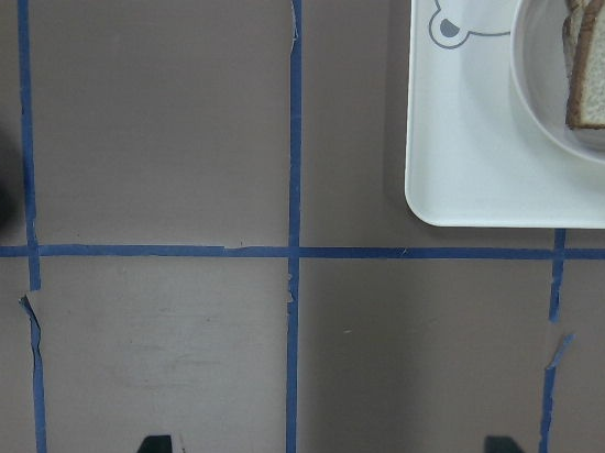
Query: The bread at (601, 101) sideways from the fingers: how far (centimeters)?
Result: 24.4 cm to the right
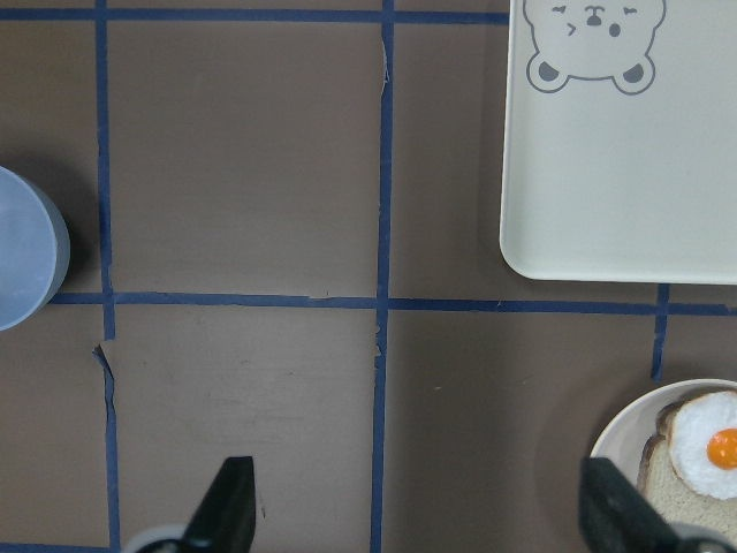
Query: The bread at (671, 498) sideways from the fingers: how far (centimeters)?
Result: 24.7 cm to the right
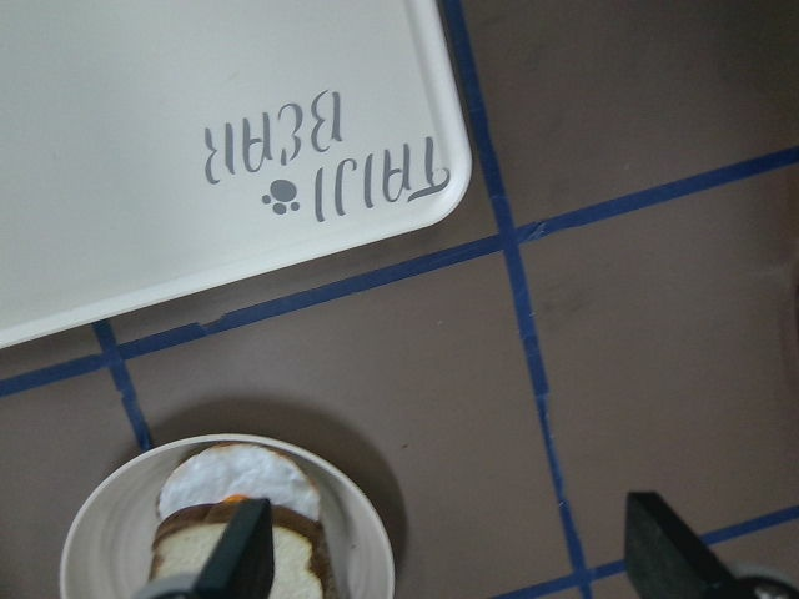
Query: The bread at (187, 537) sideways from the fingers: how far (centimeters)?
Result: 13.1 cm to the left
